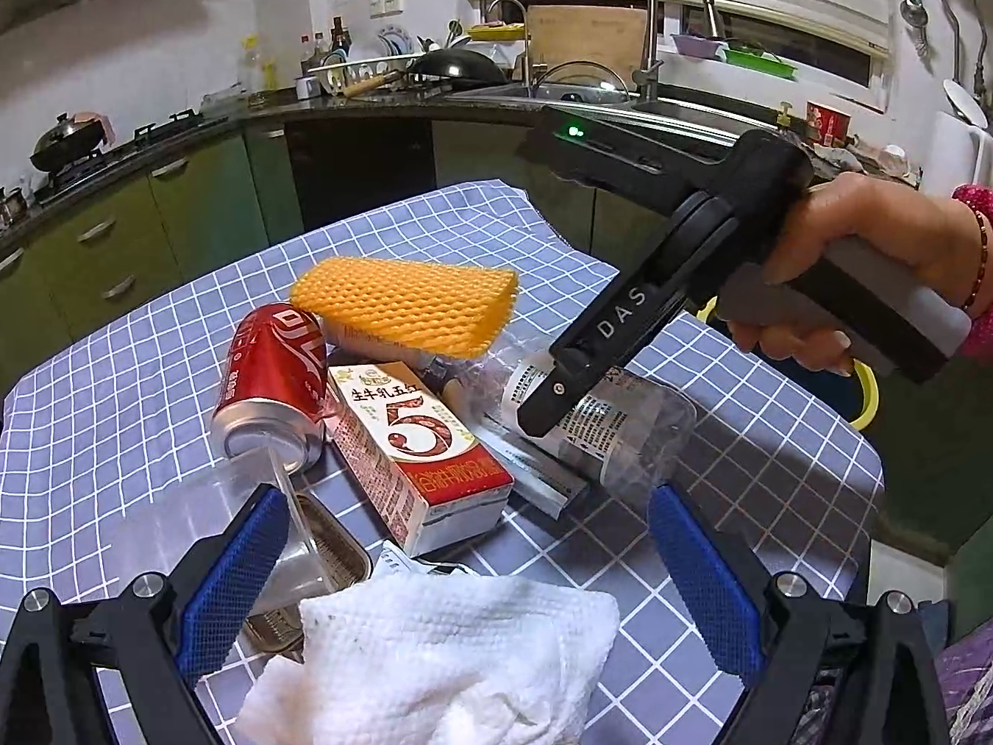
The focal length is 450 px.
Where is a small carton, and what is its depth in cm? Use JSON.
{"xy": [432, 481], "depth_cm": 19.5}
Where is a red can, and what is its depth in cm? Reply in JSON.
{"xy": [276, 365], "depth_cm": 24.7}
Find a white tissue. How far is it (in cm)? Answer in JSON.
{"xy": [424, 680], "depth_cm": 13.1}
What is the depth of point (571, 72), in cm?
109.7
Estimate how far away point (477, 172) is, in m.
0.964
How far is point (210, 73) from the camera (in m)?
1.525
